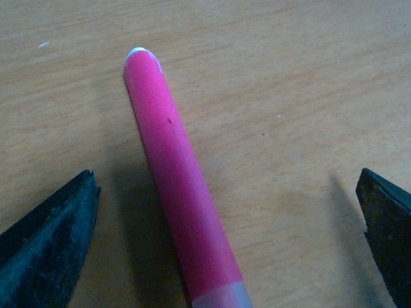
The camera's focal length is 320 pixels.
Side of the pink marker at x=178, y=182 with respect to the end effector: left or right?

left

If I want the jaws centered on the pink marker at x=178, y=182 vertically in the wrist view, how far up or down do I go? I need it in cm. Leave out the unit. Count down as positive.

-0.5

